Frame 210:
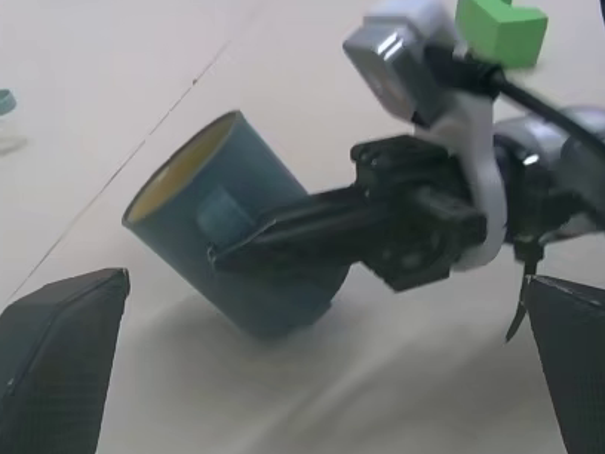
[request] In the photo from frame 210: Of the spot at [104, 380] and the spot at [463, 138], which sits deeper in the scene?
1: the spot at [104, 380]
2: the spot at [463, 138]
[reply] 2
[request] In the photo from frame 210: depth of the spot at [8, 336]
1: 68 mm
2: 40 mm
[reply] 1
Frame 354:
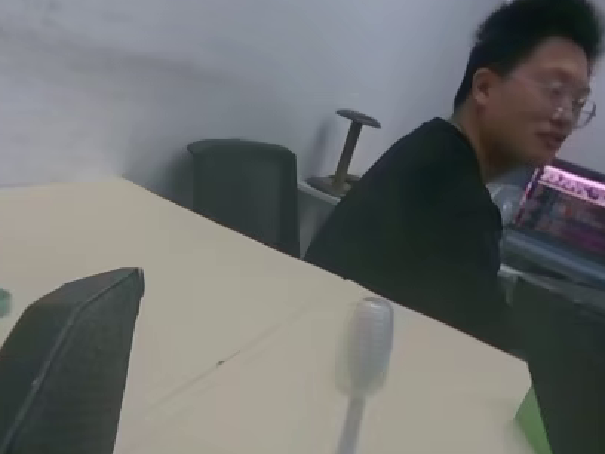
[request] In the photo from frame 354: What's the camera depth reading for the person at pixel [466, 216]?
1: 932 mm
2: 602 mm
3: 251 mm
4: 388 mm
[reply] 1
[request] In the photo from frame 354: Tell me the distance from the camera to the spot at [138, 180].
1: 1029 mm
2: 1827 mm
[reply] 1
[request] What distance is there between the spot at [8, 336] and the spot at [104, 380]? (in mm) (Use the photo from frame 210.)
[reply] 23 mm.
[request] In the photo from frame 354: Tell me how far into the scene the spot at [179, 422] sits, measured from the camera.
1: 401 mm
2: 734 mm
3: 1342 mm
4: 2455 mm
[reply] 1
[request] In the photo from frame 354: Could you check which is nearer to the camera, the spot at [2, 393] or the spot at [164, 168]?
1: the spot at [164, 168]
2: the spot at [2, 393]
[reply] 2
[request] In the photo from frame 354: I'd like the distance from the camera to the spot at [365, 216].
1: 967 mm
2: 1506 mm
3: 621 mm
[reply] 1
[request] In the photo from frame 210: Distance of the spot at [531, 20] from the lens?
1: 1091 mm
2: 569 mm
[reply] 2
